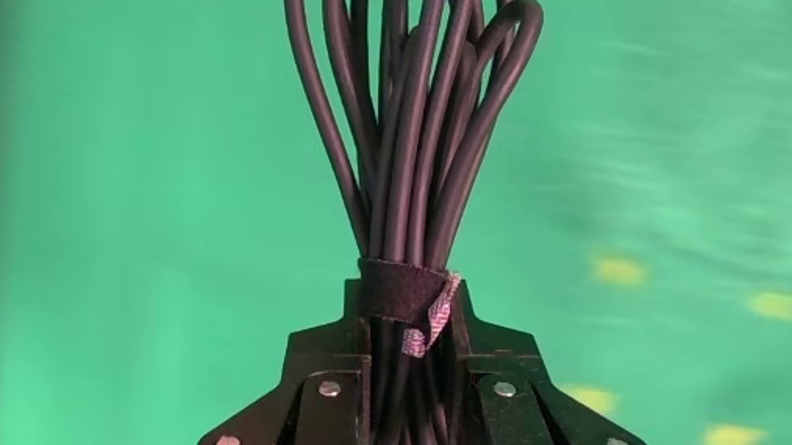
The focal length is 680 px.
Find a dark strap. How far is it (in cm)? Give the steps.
Position in the image: (402, 289)
Edges: (360, 286), (435, 299)
Apparent span = sqrt((435 - 360)^2 + (299 - 286)^2) = 76 px
True span ≈ 1.6 cm
Depth = focal length * true span / apparent span = 680 * 1.6 / 76 = 14.3 cm
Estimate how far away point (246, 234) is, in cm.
32.8
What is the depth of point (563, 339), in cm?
29.5
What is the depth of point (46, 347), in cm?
37.7
